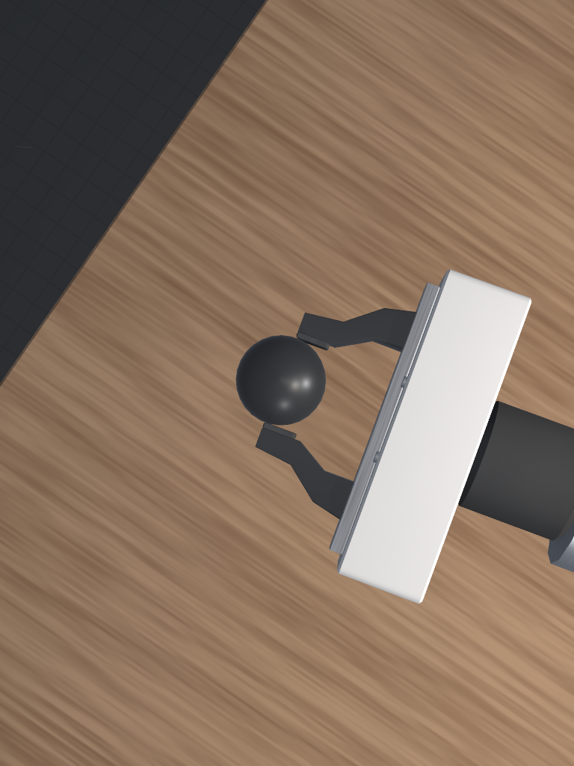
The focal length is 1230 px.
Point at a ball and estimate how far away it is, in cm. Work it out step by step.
Location: (280, 380)
Opposite edges: (249, 348), (312, 411)
Apparent size = √((312 − 249)² + (411 − 348)²) = 89 px
Real size ≈ 3.9 cm
Distance from the camera = focal length × real size / apparent size = 1230 × 3.9 / 89 = 53.9 cm
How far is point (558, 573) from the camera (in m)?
0.828
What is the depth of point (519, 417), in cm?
52.2
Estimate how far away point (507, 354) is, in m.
0.514
